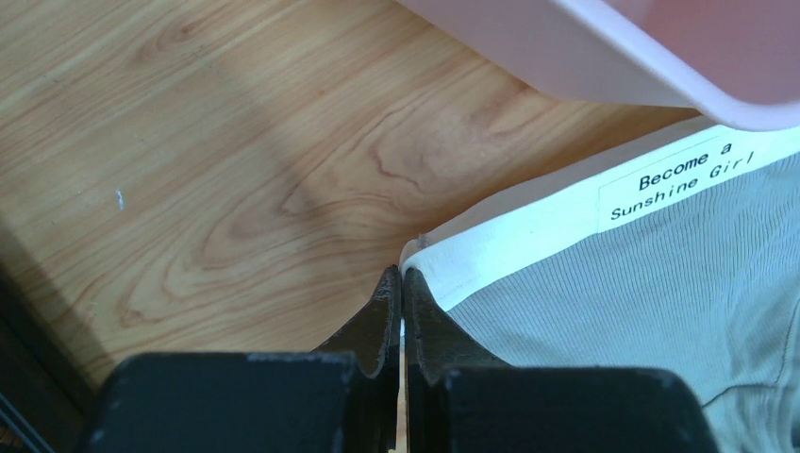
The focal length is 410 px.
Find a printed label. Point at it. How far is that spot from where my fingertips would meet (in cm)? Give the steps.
Where the fingertips would meet: pixel (403, 278), depth ≈ 14.9 cm
Printed label: pixel (721, 158), depth ≈ 16.6 cm
Forward = object depth − fingertip depth = 16.6 − 14.9 = 1.7 cm
Right of the fingertips ≈ 13.0 cm
Down from the fingertips ≈ -4.7 cm
Total distance = √(forward² + right² + down²) = √(1.7² + 13.0² + (-4.7)²) = 13.9 cm
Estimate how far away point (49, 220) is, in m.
0.14
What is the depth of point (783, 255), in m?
0.19
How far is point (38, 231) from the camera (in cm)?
14.5
